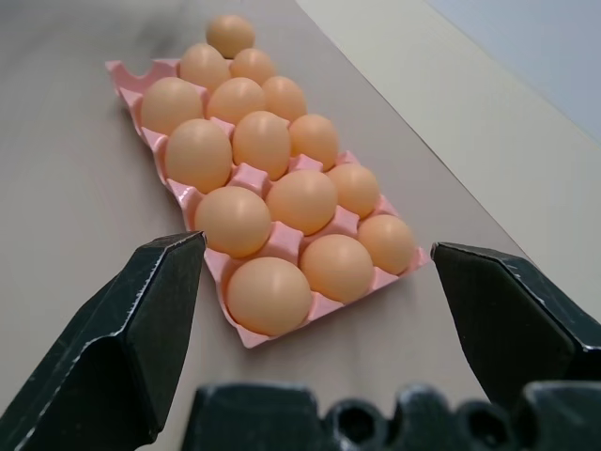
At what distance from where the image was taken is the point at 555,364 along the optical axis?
6.0cm

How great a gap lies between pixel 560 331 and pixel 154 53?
374 mm

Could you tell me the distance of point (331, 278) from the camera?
7.84 inches

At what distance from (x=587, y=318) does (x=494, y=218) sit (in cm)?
31.7

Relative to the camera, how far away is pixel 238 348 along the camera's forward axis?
0.632 ft

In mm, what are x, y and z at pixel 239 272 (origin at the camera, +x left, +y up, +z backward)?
(28, -24, -186)

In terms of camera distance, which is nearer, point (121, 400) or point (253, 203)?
point (121, 400)

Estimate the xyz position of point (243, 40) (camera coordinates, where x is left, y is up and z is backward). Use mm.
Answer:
(51, 181, -364)

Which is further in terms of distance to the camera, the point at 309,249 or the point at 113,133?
the point at 113,133

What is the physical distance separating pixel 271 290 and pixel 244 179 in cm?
8.2

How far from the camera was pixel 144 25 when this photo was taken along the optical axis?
36.2 centimetres

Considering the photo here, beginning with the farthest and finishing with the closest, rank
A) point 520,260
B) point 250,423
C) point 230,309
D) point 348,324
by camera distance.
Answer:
point 348,324
point 230,309
point 520,260
point 250,423

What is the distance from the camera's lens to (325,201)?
0.226 metres

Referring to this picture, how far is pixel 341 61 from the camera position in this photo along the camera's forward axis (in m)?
0.457

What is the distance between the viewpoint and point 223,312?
8.04 inches

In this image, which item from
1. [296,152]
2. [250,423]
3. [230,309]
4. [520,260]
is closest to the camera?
[250,423]

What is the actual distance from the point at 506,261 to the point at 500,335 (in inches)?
0.57

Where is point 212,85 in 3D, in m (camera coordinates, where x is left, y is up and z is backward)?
(0.064, 0.108, -0.285)

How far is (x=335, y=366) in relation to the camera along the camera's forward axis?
20.2cm

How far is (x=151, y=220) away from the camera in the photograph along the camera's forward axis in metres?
0.229

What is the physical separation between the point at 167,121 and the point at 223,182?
0.055 meters

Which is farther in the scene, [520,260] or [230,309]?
[230,309]

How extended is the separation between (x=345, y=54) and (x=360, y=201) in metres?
0.299
